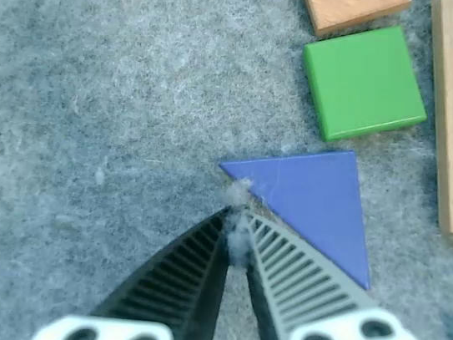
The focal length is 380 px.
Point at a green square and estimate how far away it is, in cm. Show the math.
Position in the image: (363, 82)
Edge pixels: (311, 95), (413, 71)
Size in pixels = sqrt((413 - 311)^2 + (95 - 71)^2) = 105 px
True size ≈ 3.5 cm
Depth = focal length * true size / size in pixels = 380 * 3.5 / 105 = 12.7 cm
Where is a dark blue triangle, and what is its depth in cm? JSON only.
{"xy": [312, 201], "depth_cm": 12.6}
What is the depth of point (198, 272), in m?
0.096
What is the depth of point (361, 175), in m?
0.135
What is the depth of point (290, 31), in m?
0.143
